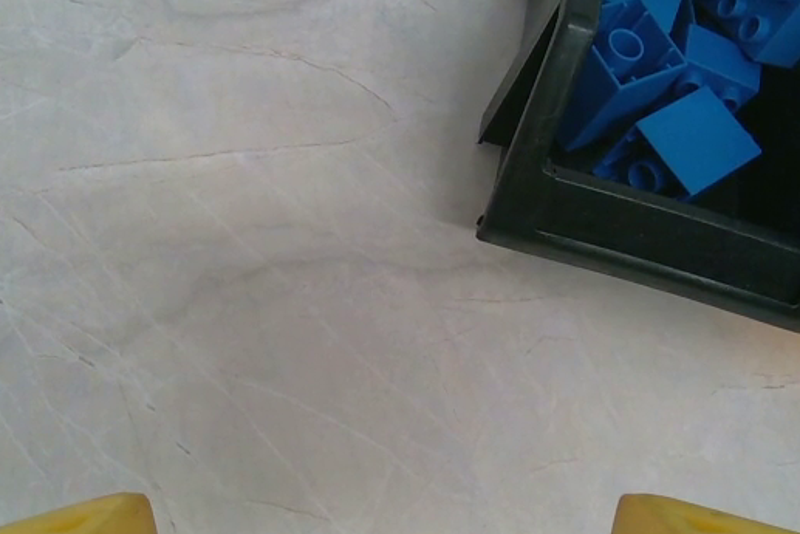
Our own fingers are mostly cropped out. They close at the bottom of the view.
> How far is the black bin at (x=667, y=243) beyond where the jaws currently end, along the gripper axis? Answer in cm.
10.6 cm
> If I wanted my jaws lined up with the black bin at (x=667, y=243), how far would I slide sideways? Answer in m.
right by 0.088 m
